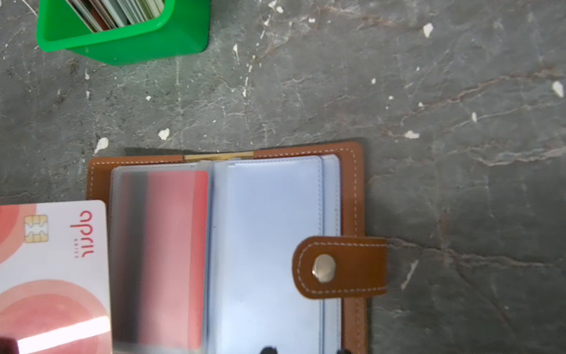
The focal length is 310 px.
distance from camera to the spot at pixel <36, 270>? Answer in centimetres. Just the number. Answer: 14.3
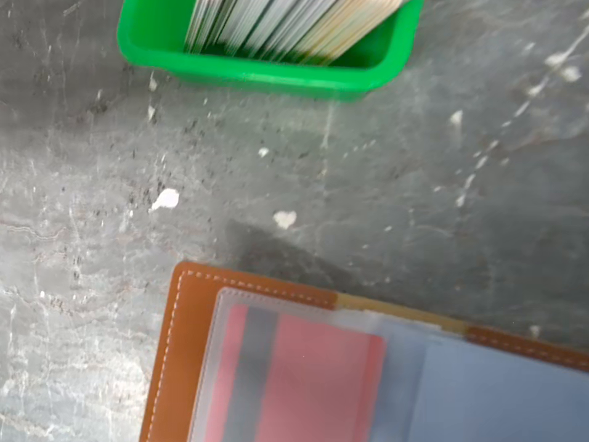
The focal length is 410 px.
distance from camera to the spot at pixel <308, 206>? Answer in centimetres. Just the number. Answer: 17.1
